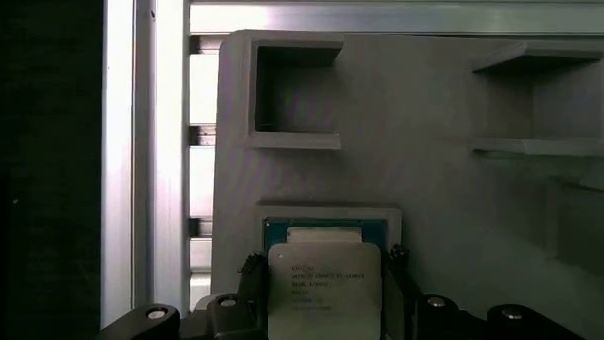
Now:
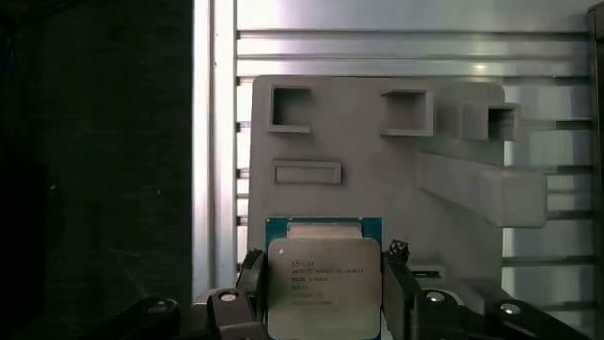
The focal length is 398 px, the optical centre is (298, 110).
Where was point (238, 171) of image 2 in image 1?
[192, 220]
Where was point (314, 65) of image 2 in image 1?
[341, 12]
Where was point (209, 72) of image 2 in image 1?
[136, 24]
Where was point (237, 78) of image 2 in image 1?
[191, 39]
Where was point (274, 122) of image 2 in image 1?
[260, 123]
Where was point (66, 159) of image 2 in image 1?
[32, 168]
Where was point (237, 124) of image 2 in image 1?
[191, 127]
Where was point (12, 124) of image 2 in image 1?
out of view
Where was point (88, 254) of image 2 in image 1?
[57, 279]
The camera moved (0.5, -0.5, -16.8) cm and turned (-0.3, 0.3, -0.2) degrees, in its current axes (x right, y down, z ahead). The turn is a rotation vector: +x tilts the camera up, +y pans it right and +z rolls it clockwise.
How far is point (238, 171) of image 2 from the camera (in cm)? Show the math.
Match in image 1: (192, 220)
Lens distortion: small
With the camera's turn undone = (192, 220) rotated by (0.3, -0.3, 0.2) degrees = (190, 218)
Disparity in x = 190 - 238 = -48 px
Pixels from centre = 190 - 298 = -108 px
Depth = (focal length * move right - pixels from centre * move ahead) / disparity = (398 * 0.5 - (-108) * (-16.8)) / (-48) = (199 - 1814.4) / (-48) = -1615.4 / (-48) = 33.7 cm
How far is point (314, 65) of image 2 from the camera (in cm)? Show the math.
Match in image 1: (341, 12)
Lens distortion: small
With the camera's turn undone = (341, 12) rotated by (0.3, -0.3, 0.2) degrees = (339, 10)
Disparity in y = 10 - 65 = -55 px
Pixels from centre = 10 - 110 = -100 px
Depth = (focal length * move down - pixels from centre * move ahead) / disparity = (398 * (-0.5) - (-100) * (-16.8)) / (-55) = (-199 - 1680) / (-55) = -1879 / (-55) = 34.2 cm
